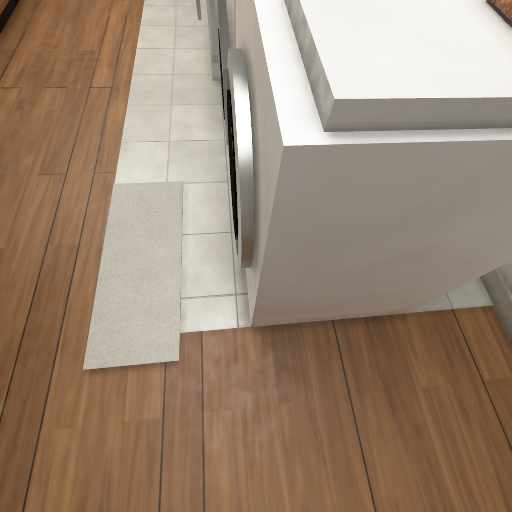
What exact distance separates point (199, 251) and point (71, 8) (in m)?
2.322

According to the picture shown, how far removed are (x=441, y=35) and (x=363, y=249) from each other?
34.0cm

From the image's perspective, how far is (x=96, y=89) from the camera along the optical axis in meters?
1.682

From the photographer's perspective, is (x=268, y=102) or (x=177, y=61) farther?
(x=177, y=61)

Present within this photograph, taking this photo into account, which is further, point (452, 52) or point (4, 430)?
point (4, 430)

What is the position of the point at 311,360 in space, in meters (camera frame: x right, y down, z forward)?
(0.208, 0.392, 1.046)

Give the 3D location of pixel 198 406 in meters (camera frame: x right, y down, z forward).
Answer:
(-0.197, 0.516, 0.957)

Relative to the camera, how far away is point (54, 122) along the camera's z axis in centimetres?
153.5

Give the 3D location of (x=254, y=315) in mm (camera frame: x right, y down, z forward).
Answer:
(-5, 200, 939)

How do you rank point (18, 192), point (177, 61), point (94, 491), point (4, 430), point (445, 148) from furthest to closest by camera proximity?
point (177, 61) → point (18, 192) → point (4, 430) → point (94, 491) → point (445, 148)

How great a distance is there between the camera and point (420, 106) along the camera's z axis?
30.3cm

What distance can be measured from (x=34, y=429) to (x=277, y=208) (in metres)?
1.094

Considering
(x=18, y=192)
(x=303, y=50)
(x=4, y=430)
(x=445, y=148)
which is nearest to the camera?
(x=445, y=148)

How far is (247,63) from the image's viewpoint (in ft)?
2.019

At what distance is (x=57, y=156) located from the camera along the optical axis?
4.679 ft

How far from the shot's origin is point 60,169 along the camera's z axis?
4.557 ft

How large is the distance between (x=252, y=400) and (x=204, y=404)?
166 millimetres

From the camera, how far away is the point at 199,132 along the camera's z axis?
1.556 m

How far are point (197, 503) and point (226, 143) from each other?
4.706 ft

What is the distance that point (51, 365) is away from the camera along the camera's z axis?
98.8cm

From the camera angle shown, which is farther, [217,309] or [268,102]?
[217,309]

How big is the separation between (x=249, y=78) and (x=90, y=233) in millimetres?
1003

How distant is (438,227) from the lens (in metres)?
0.512
